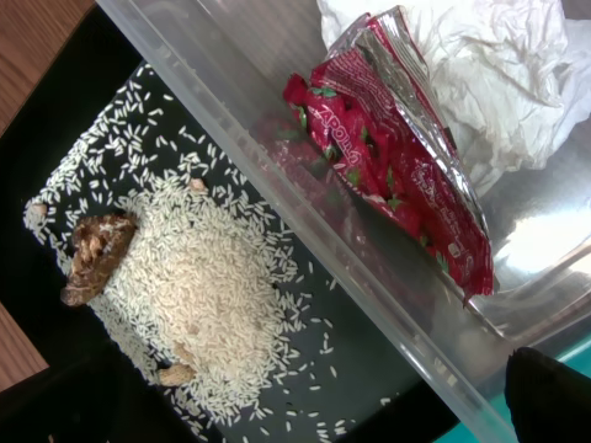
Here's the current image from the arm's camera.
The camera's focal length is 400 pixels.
<question>How far do the arm's fingertips sit from the black tray located at 96,63 in cm? Number only.</question>
<answer>22.2</answer>
